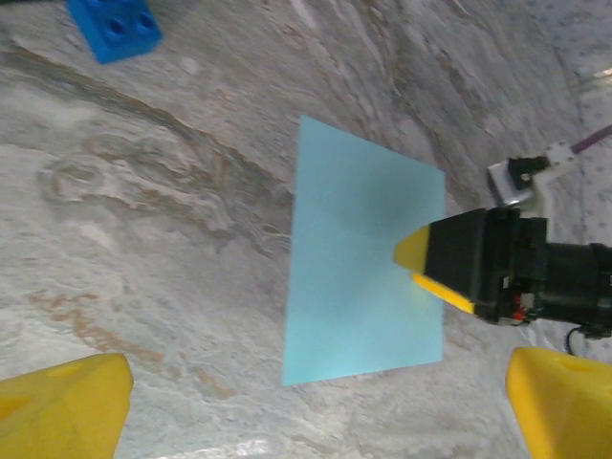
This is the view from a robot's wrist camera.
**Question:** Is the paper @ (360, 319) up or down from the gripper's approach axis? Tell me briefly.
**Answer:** Go down.

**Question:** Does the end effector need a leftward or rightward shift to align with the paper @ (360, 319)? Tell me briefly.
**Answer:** Easy: right.

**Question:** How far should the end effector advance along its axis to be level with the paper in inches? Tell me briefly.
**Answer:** About 7.0 in.

